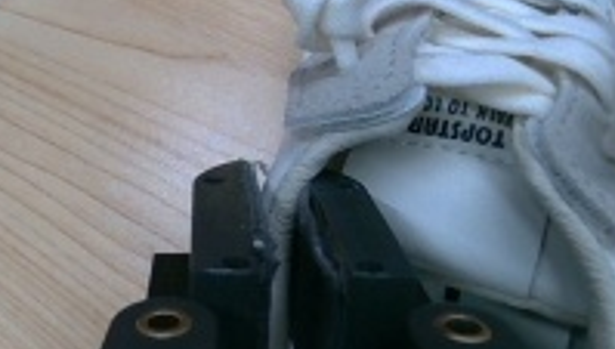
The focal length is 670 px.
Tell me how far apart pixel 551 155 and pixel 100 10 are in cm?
13.1

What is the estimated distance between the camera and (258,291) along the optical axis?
79 millimetres

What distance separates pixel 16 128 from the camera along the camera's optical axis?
0.536ft

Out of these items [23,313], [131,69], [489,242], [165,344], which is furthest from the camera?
[131,69]

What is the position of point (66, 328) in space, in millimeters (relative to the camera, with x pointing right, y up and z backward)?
(-54, -35, -143)

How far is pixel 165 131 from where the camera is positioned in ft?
0.55

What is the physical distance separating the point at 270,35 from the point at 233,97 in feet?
0.07

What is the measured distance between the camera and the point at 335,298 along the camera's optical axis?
7.9cm

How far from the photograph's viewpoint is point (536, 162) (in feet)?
0.32

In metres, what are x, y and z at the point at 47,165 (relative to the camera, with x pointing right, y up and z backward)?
(-0.064, 0.002, -0.160)

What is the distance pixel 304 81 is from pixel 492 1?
32mm

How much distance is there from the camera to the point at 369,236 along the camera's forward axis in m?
0.09

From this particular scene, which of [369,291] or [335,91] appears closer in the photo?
[369,291]

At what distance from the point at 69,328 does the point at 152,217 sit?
3.2cm

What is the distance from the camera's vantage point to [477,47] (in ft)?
0.34

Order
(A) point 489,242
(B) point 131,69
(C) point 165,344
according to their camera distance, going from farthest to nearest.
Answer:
(B) point 131,69 > (A) point 489,242 > (C) point 165,344

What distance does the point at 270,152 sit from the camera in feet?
0.55

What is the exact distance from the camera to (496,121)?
10.2 centimetres

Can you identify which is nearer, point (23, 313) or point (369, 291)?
point (369, 291)

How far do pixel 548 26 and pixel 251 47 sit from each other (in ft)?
0.30

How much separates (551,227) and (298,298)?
3.7cm

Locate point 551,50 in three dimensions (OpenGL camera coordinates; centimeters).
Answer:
(3.4, 1.7, -10.1)

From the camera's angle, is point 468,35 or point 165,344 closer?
point 165,344
